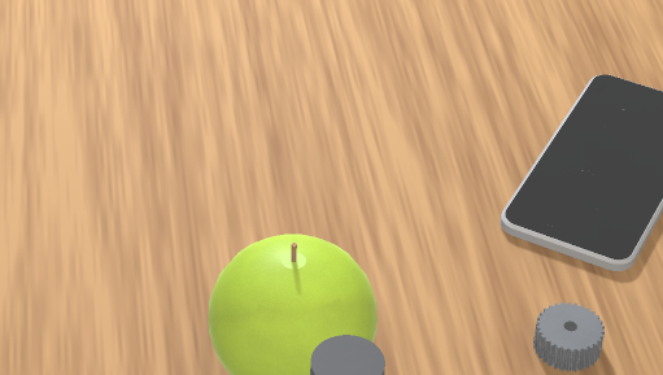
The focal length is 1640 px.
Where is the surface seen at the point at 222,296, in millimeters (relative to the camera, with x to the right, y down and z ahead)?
(-51, 51, 772)

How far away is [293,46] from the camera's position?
1027 mm

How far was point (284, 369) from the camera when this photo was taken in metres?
0.758

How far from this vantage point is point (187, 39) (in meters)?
1.029

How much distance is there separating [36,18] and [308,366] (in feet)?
1.260

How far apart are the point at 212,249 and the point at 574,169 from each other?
0.212 m

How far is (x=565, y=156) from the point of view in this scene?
0.939 metres

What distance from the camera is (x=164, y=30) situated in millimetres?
1035

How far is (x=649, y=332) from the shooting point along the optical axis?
0.845m

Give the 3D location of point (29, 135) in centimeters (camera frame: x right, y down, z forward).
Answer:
(-17.6, -3.0, 95.2)

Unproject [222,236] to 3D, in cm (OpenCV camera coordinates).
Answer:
(-5.9, 2.7, 89.1)

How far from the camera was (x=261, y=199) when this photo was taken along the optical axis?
915 millimetres

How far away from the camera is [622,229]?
893mm

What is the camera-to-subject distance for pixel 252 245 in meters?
0.788
